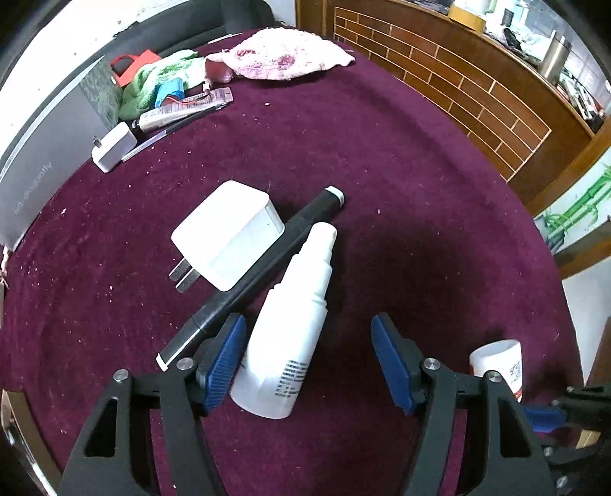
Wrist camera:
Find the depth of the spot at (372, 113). 0.175 metres.
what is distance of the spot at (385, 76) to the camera 0.194 metres.
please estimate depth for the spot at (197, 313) 0.114 metres.
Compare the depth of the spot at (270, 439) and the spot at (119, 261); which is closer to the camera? The spot at (270, 439).
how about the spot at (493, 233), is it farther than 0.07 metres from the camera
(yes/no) Yes.
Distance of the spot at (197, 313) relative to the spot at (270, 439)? 0.080 metres.
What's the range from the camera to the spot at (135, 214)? 0.146 metres.
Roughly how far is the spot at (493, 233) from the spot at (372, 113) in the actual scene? 0.144 metres.
